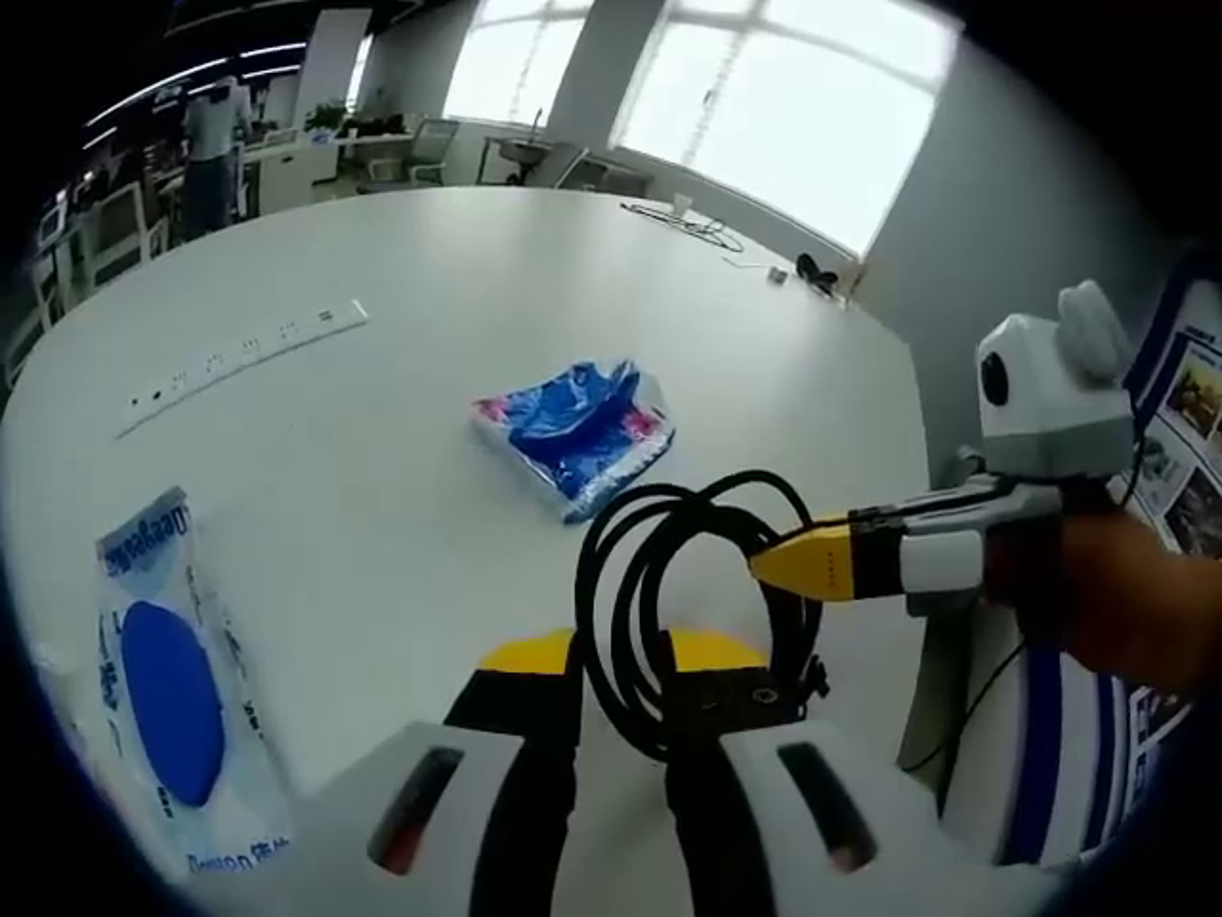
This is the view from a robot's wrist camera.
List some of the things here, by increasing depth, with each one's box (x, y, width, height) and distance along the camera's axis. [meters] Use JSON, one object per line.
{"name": "blue and white package", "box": [474, 361, 200, 162], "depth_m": 0.269}
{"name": "office chair", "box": [525, 143, 63, 46], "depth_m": 1.133}
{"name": "office chair", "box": [357, 118, 103, 77], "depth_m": 1.963}

